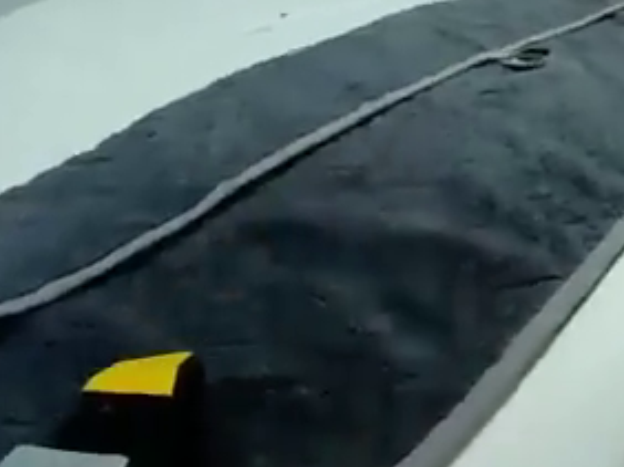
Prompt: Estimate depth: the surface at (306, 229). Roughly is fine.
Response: Approximately 19 cm.

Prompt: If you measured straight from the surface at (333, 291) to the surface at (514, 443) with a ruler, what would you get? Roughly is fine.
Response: The distance is about 8 cm.

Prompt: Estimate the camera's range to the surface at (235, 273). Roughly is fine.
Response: The camera is 18 cm from the surface at (235, 273).

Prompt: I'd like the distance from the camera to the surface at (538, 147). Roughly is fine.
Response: The camera is 20 cm from the surface at (538, 147).

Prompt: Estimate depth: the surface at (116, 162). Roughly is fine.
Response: Around 24 cm.

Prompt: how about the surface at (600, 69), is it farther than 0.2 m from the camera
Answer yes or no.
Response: yes

